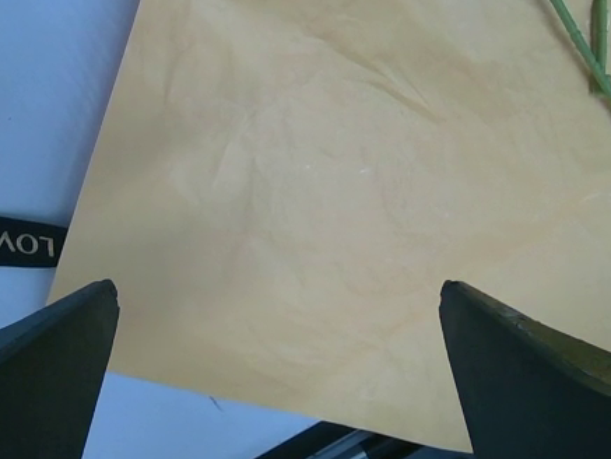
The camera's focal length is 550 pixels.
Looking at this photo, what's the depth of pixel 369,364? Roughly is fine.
About 32 cm
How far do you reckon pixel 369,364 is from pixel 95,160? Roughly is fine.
About 19 cm
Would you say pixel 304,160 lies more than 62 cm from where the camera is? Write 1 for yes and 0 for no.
0
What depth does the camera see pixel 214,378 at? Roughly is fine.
About 30 cm
